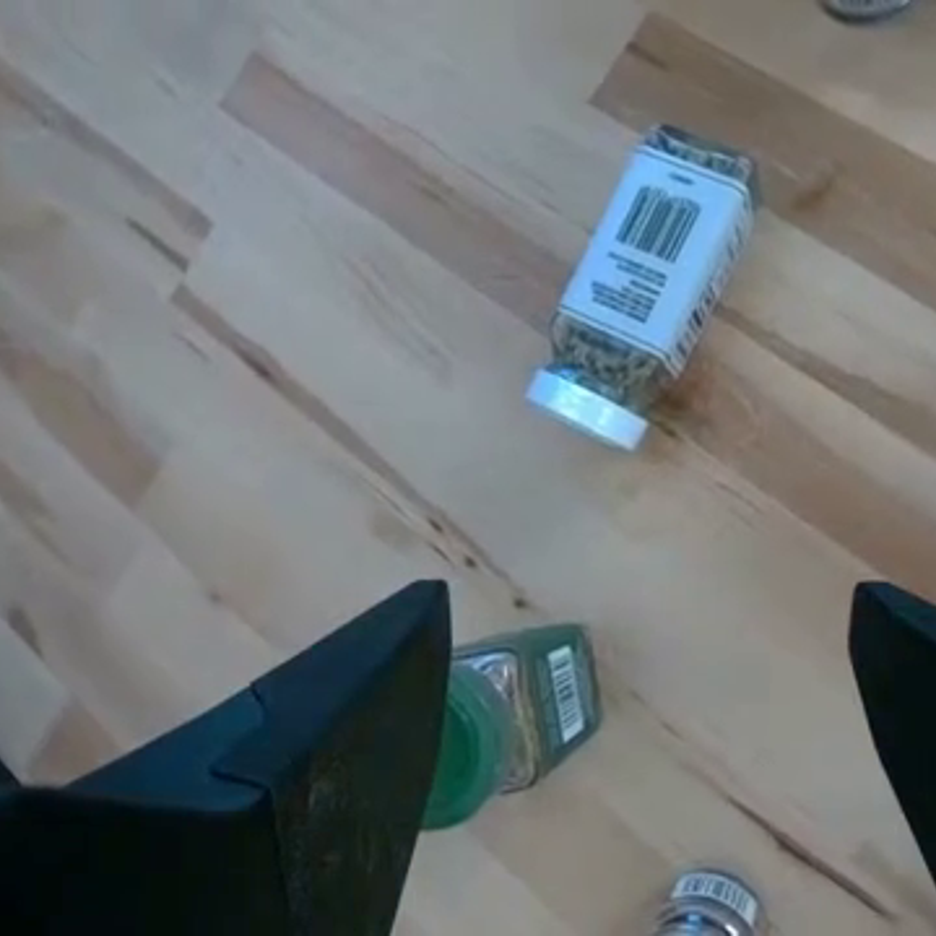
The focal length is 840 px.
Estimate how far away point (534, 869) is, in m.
0.326
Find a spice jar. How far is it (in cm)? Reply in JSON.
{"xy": [646, 287], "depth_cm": 28.3}
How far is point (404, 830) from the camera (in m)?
0.086
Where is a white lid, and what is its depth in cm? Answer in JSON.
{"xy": [581, 406], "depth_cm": 28.7}
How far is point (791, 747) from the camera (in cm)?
30.2
